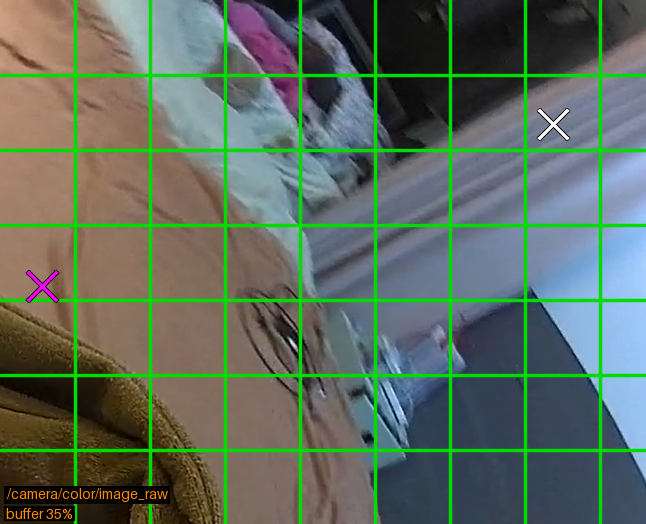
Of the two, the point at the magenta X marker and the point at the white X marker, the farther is the point at the white X marker.
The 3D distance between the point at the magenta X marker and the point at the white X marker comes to 1.8 metres.
